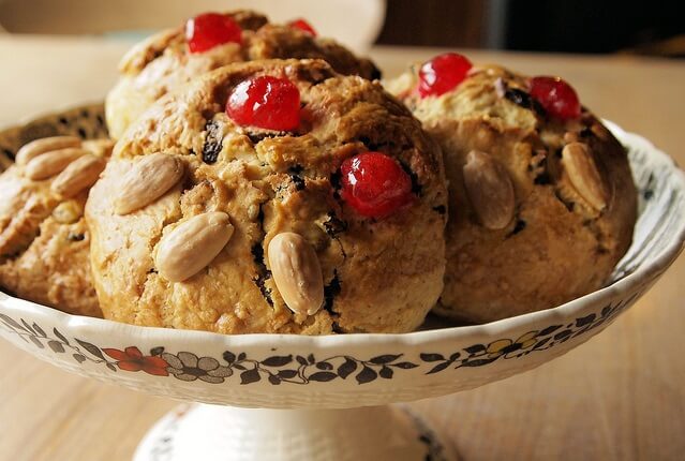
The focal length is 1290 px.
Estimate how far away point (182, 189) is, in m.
0.35
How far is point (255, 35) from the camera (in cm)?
41.7
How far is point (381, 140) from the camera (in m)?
0.36
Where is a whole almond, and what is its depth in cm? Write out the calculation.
Pixel: (296, 272)
Edge pixels: (282, 233), (312, 314)
Size in the image = sqrt((312 - 282)^2 + (314 - 233)^2) = 86 px
Actual size ≈ 2.2 cm
Distance = focal length * actual size / size in the image = 1290 * 2.2 / 86 = 33.0 cm
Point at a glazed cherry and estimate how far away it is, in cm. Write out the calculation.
Pixel: (265, 103)
Edge pixels: (227, 101), (299, 106)
Size in the image = sqrt((299 - 227)^2 + (106 - 101)^2) = 72 px
Actual size ≈ 2.0 cm
Distance = focal length * actual size / size in the image = 1290 * 2.0 / 72 = 35.8 cm
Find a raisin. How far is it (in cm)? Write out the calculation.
Pixel: (211, 143)
Edge pixels: (210, 164), (213, 121)
Size in the image = sqrt((213 - 210)^2 + (164 - 121)^2) = 43 px
Actual size ≈ 1.2 cm
Distance = focal length * actual size / size in the image = 1290 * 1.2 / 43 = 36.0 cm
